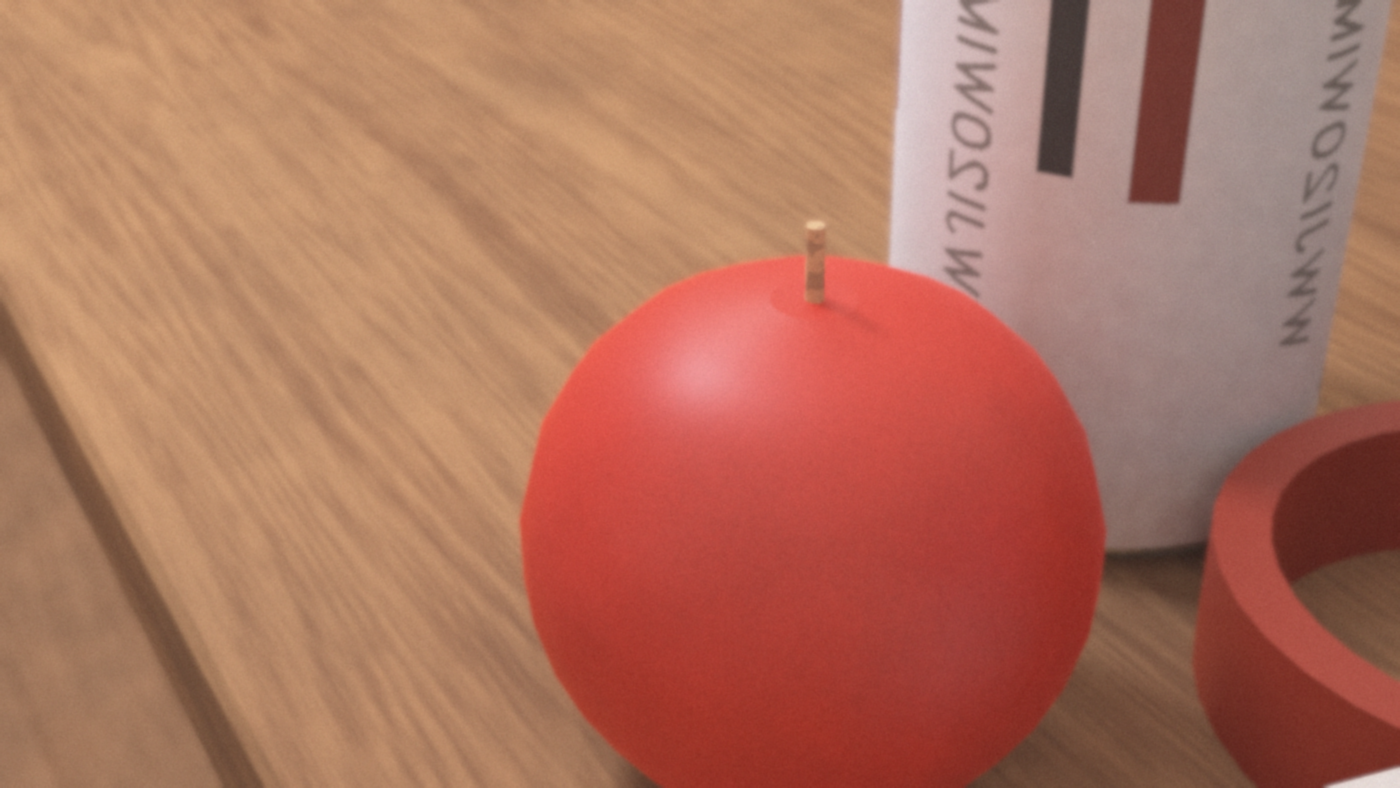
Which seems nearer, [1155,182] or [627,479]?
[627,479]

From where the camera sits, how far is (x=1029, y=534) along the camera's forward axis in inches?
8.62

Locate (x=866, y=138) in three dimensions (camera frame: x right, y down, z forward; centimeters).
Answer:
(4.1, -6.3, 45.5)

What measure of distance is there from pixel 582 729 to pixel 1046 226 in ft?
0.331

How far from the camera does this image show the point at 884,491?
212 mm

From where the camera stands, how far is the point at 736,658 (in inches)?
8.41

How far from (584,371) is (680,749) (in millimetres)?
50

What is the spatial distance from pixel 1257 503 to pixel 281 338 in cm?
19.6

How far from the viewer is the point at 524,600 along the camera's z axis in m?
0.296

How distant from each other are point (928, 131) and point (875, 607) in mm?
99

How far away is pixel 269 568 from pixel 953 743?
0.432 feet

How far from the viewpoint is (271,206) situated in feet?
1.397

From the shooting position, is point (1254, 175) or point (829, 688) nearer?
point (829, 688)

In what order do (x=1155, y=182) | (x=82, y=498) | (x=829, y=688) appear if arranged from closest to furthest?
(x=829, y=688) < (x=1155, y=182) < (x=82, y=498)

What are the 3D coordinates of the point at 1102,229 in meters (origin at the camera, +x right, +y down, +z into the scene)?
(0.059, -0.024, 0.270)

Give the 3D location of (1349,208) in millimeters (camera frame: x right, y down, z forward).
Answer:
(101, -29, 286)

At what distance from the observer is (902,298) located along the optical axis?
23.3cm

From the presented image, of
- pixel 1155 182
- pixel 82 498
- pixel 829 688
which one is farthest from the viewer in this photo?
pixel 82 498

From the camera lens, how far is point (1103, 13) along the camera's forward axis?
0.254m

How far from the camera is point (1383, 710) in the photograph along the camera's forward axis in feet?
0.768

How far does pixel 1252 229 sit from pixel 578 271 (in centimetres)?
16.5

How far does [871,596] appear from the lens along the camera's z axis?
211mm

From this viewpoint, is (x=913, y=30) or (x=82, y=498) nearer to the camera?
(x=913, y=30)
